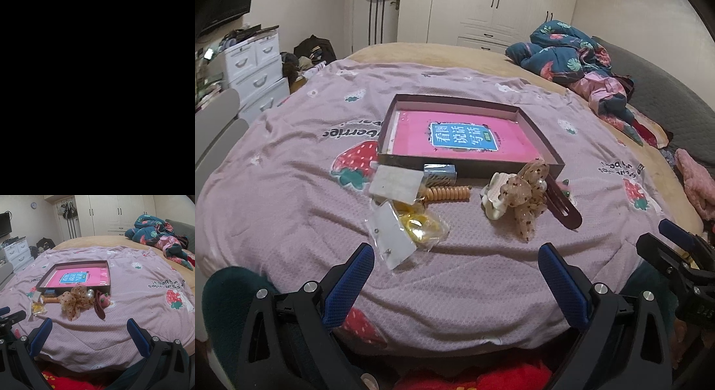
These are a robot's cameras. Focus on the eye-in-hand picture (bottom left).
**Tell me the distance from the camera to the spot at (x=67, y=216).**
Around 231.7 centimetres.

**Tell me the distance from the camera to the spot at (x=22, y=268).**
Around 113.3 centimetres.

**Tell me the distance from the camera to the spot at (x=119, y=221).**
Around 202.5 centimetres.

**Tell me the distance from the camera to the spot at (x=101, y=235).**
Around 236.7 centimetres.

**Tell me the distance from the camera to the spot at (x=90, y=251).**
Around 68.7 centimetres.

